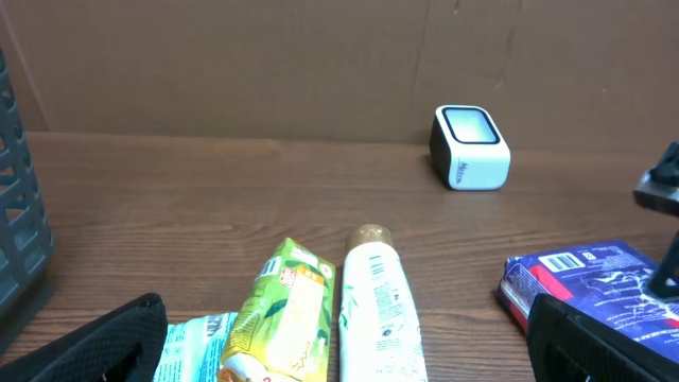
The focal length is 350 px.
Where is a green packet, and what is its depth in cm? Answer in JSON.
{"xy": [277, 349], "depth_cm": 22.2}
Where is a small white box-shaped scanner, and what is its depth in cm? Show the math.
Position in the image: (468, 146)
Endpoints: (430, 147), (507, 147)
Size in the image = 507 − 430 = 77 px
Physical size ≈ 11.0 cm
Distance from the camera = focal length × physical size ÷ size in the image = 350 × 11.0 ÷ 77 = 50.0 cm
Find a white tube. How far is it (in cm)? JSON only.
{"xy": [380, 340], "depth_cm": 23.6}
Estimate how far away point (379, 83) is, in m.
0.584
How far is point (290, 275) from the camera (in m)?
0.263
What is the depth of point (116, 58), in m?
0.556
